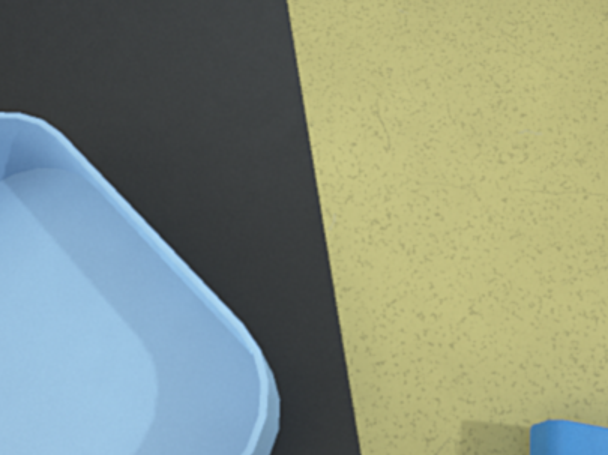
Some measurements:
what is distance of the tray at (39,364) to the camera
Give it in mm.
188 mm
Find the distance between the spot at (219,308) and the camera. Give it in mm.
160 mm
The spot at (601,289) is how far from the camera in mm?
192 mm
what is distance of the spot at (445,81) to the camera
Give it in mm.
238 mm
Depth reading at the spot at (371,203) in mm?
213 mm
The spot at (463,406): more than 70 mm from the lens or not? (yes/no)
Yes
